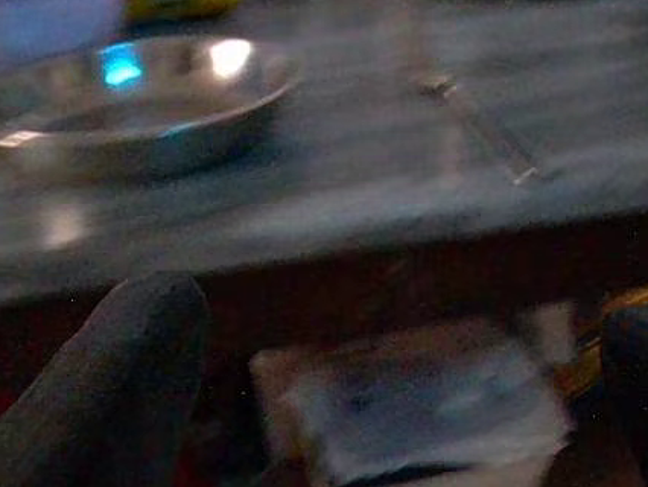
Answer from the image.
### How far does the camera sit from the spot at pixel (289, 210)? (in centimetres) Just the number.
27

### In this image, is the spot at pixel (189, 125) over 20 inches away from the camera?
nope

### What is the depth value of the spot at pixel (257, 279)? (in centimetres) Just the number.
27

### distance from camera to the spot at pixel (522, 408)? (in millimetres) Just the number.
764

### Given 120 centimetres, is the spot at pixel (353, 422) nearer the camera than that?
yep

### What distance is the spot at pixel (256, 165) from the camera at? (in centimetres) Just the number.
31

